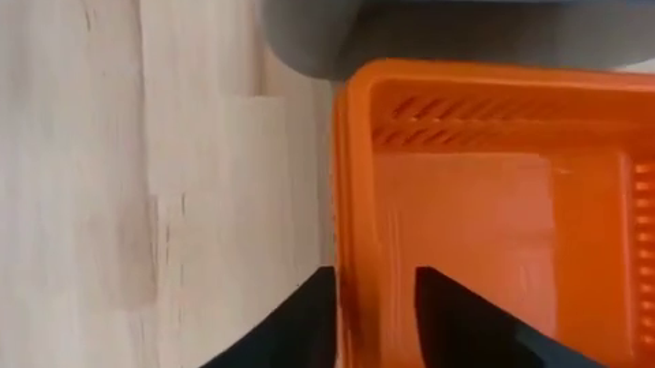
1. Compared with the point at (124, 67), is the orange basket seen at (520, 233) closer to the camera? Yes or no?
Yes
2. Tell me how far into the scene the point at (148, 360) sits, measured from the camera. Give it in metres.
0.285m
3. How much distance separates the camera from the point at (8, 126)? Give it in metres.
0.274m
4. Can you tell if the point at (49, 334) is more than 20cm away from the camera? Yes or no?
Yes
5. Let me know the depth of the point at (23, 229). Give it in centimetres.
27.2cm
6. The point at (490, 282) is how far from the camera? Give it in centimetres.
18.2cm
